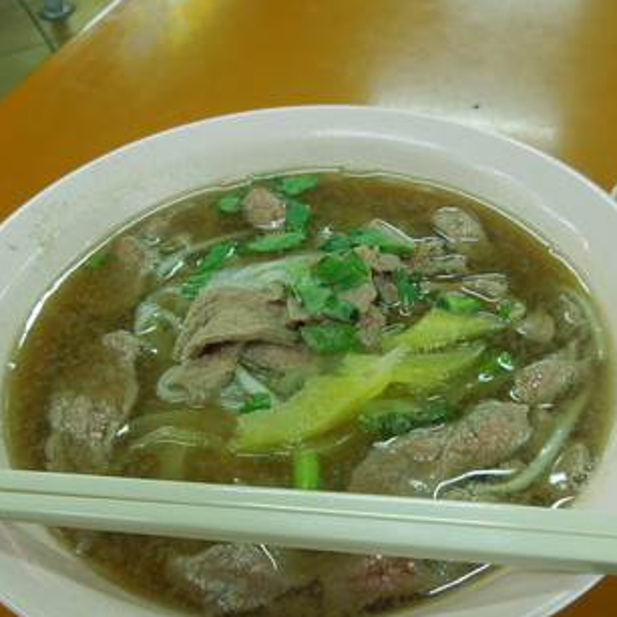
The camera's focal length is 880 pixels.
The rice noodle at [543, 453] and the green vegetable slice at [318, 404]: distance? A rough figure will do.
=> 7 centimetres
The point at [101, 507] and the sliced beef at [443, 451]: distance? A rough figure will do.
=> 10 centimetres
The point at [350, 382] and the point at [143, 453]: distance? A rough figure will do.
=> 7 centimetres
